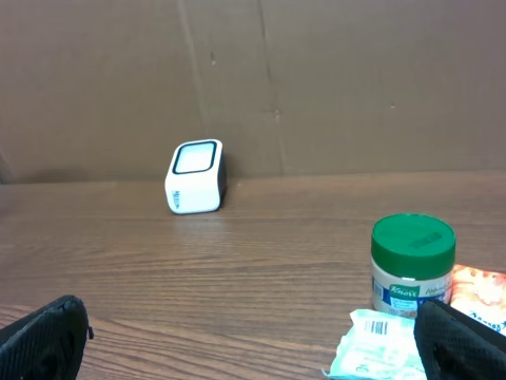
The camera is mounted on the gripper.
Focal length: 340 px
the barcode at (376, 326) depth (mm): 286
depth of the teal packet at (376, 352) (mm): 264
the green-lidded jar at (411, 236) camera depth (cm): 28.4
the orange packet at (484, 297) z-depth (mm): 284
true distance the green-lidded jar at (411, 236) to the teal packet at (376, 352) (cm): 9.6
